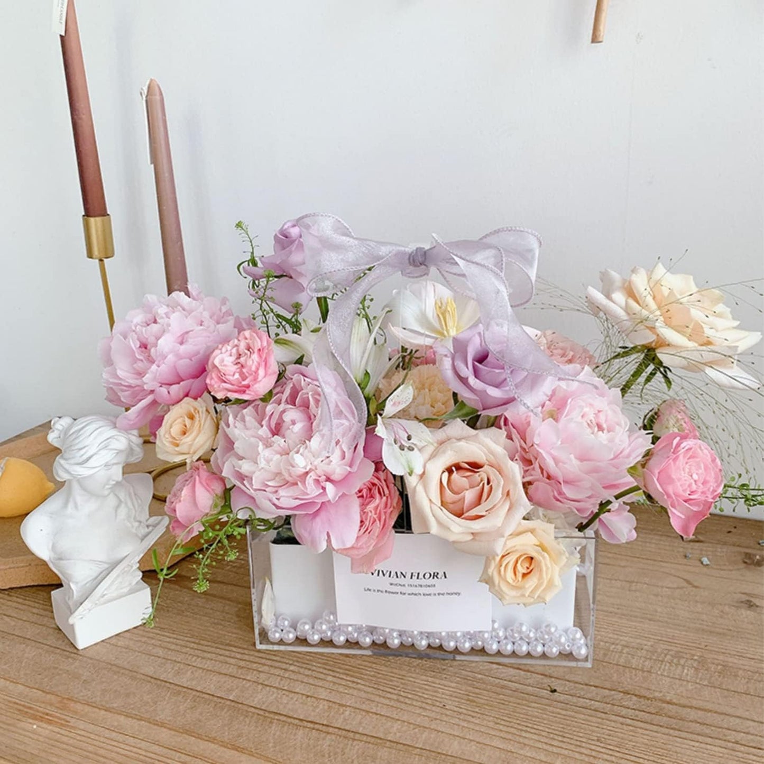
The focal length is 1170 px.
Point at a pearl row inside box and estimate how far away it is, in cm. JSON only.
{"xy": [441, 640], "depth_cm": 71.8}
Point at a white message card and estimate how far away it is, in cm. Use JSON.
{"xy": [415, 588], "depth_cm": 70.0}
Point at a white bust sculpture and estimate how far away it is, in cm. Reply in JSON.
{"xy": [94, 518], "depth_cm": 73.7}
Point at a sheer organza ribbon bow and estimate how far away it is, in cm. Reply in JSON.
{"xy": [456, 266], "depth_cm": 65.8}
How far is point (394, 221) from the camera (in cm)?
92.3
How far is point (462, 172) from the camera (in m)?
0.887
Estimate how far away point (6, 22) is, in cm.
100.1
